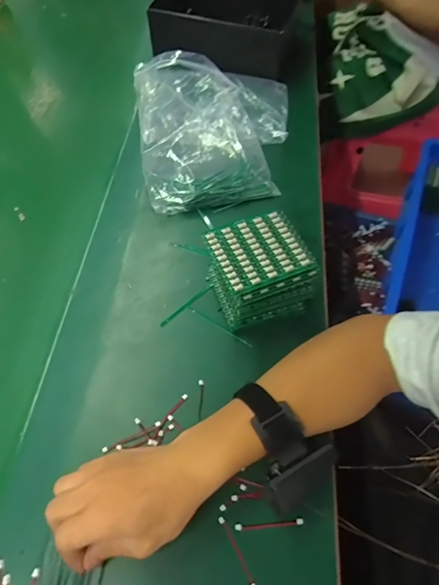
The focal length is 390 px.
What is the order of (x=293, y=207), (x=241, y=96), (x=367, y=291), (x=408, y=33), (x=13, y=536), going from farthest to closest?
1. (x=408, y=33)
2. (x=367, y=291)
3. (x=241, y=96)
4. (x=293, y=207)
5. (x=13, y=536)

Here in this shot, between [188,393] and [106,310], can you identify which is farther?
[106,310]

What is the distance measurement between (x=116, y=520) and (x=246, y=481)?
124 mm

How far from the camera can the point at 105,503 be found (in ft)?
0.94

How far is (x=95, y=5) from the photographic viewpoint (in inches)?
41.73

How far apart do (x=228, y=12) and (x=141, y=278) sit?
2.174 ft

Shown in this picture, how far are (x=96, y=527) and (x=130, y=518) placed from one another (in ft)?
0.08

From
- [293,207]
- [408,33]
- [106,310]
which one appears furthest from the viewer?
[408,33]

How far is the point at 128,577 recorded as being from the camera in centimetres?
32.4

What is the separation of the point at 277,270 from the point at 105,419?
0.734 feet

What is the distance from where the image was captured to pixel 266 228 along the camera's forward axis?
39.9 cm

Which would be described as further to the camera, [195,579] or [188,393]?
[188,393]

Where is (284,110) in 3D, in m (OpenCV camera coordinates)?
(0.104, -0.294, 0.636)

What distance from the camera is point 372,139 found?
133.8 cm

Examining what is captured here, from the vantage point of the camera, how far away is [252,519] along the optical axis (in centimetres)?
34.3

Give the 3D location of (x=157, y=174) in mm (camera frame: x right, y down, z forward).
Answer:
(-85, -161, 534)

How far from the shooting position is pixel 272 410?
32.8 centimetres

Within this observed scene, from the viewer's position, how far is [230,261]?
0.38 meters

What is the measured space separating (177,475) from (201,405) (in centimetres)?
9.6

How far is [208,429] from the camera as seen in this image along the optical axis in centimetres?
33.1

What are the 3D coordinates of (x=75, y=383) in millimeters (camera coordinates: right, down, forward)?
(-149, 94, 409)

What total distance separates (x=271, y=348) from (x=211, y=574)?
213 millimetres
